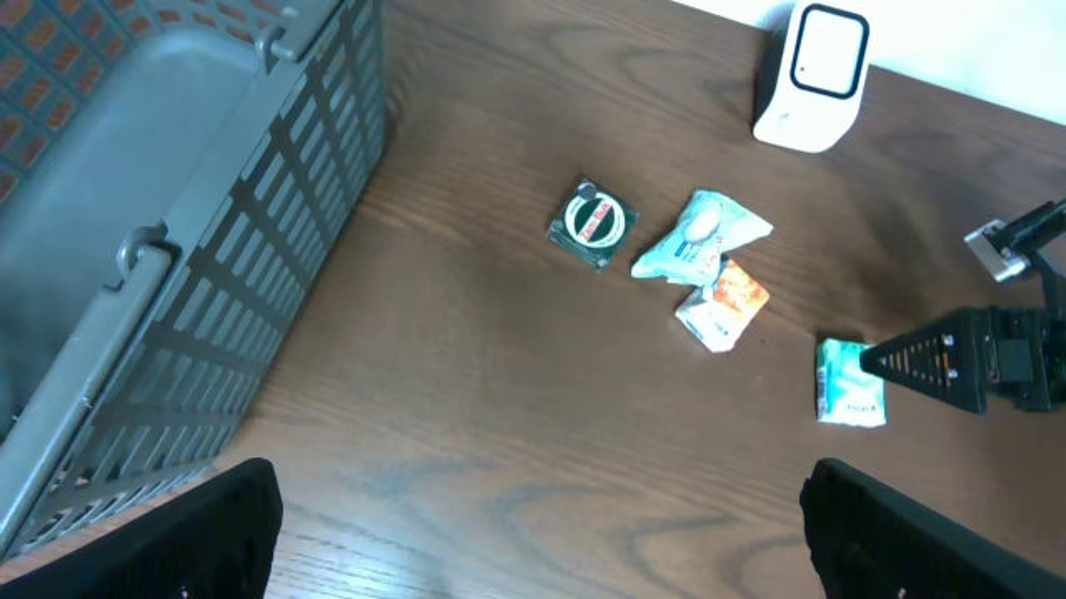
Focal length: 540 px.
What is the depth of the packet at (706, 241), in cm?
51.4
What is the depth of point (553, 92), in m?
0.551
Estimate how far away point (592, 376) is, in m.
0.484
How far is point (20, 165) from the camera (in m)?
0.413
